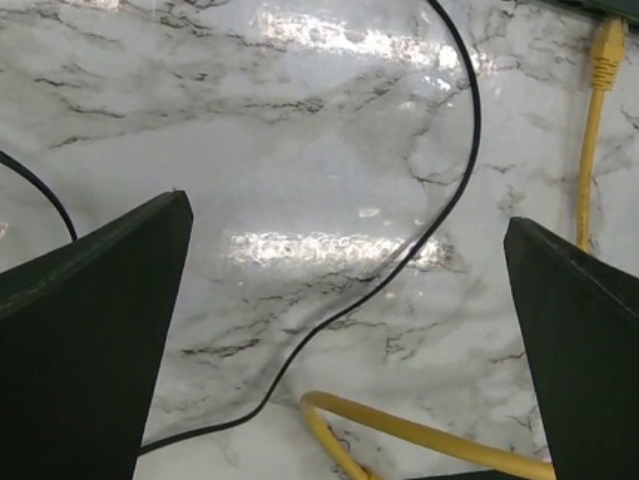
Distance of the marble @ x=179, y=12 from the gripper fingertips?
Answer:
11.3 cm
